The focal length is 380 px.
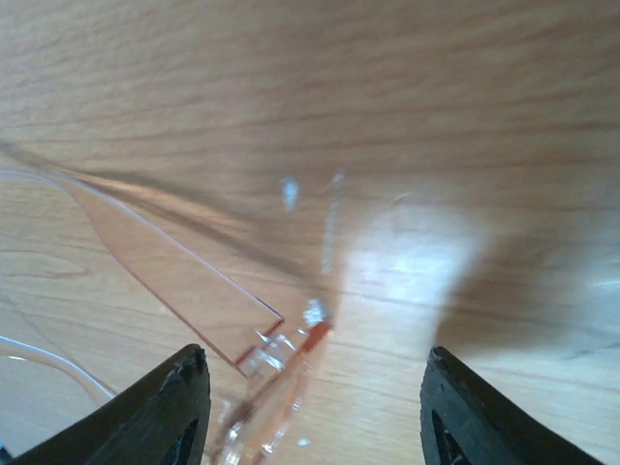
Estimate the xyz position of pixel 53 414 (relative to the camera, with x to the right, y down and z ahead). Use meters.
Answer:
(-0.188, 0.135, 0.276)

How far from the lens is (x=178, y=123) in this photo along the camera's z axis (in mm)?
94

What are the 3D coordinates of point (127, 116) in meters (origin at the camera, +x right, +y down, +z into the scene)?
(-0.049, -0.030, 0.100)

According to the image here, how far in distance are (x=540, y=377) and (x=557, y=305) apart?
22mm

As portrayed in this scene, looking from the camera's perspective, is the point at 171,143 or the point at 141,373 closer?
the point at 171,143

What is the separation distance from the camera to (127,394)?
0.067 metres

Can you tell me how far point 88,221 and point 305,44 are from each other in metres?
0.103

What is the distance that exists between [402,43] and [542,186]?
0.036m

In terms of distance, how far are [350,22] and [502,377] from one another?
88mm

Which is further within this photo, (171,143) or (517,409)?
(171,143)

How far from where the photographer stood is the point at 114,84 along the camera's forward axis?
0.096 m

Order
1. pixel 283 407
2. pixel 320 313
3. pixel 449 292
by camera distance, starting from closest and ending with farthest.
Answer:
pixel 449 292, pixel 320 313, pixel 283 407

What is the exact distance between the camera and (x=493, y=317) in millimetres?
85

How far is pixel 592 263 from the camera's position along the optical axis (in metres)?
0.071

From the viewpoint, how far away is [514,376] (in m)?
0.091

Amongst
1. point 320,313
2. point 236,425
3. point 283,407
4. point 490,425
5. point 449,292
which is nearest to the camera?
point 490,425

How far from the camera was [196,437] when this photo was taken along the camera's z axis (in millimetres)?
88

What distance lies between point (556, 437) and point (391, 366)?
2.09 inches

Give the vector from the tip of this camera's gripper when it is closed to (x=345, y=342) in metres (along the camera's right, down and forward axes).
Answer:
(0.009, 0.000, 0.014)

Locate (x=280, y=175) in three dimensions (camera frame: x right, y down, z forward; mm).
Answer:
(-7, -13, 90)

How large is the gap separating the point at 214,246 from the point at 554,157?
0.283ft

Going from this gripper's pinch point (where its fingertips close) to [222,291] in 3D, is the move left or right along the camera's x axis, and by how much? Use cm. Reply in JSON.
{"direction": "left", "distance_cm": 2.9}

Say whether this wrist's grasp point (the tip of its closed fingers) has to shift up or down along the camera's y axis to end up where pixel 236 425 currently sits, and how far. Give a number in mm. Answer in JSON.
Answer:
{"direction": "down", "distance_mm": 52}

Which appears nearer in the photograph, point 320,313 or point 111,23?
point 111,23

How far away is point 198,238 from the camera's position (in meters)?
0.113

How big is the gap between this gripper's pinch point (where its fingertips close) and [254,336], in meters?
0.037

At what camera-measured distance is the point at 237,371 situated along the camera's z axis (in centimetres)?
14.2
